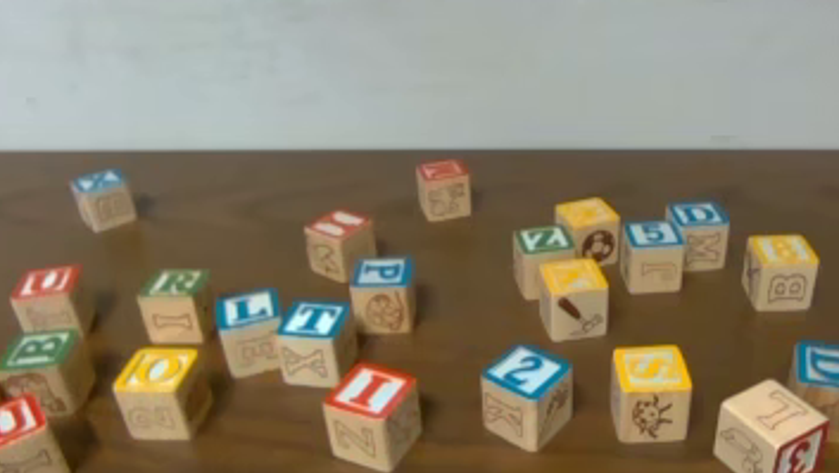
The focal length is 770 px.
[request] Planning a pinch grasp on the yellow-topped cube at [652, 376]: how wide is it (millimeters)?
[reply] Just about 33mm.
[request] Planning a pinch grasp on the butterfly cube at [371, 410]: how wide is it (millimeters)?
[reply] Just about 43mm.
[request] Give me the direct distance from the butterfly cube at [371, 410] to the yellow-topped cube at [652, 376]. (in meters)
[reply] approx 0.118m
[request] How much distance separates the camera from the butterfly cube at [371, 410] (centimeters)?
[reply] Roughly 31.7cm from the viewpoint.
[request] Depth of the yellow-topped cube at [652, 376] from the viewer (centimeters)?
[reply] 32.7cm.
